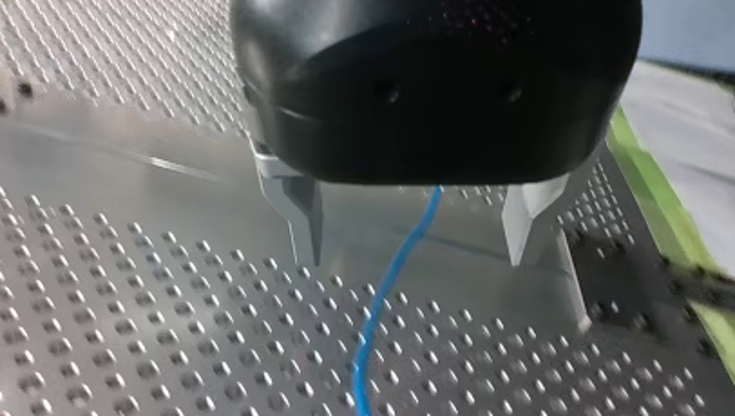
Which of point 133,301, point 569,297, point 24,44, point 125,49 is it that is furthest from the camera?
point 125,49

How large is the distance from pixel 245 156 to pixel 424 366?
8.30 inches

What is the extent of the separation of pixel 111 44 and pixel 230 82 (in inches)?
4.50

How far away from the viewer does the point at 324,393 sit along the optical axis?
257 mm

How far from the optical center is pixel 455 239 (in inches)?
15.17

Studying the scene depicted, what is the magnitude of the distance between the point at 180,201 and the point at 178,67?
203mm

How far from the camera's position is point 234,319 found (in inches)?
11.08

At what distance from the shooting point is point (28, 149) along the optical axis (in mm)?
356

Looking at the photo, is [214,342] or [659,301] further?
[659,301]

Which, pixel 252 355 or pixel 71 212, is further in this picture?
pixel 71 212

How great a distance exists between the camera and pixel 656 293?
387mm

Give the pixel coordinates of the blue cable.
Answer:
(366, 337)

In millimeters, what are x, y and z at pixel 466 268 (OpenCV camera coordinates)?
(65, 40, 361)

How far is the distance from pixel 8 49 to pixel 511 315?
44.4 centimetres

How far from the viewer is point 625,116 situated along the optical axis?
27.07 inches

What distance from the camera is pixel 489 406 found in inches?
10.75

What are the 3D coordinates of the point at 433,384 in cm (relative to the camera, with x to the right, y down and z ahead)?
(3.4, 9.0, 27.7)

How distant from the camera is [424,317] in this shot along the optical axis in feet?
1.032
